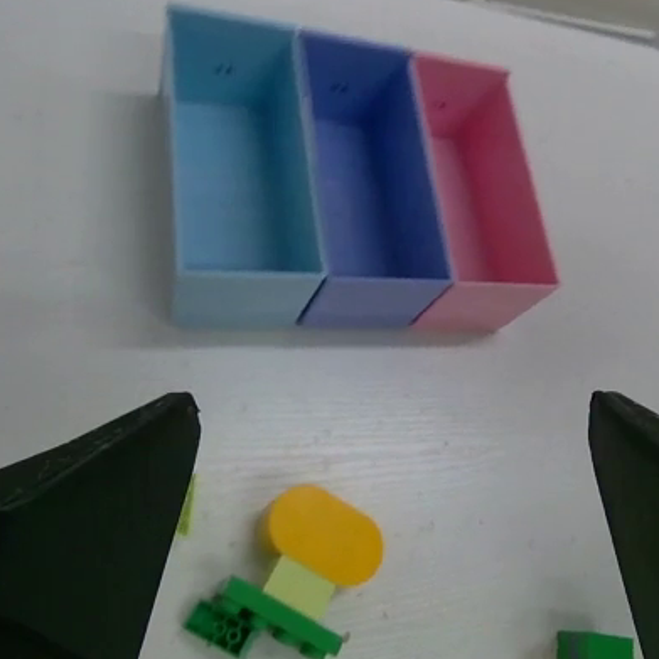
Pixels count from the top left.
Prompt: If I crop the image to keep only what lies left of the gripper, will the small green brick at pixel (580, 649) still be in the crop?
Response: no

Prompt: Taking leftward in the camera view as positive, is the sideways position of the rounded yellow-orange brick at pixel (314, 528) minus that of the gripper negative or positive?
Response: positive

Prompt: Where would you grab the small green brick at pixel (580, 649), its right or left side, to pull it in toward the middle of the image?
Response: left

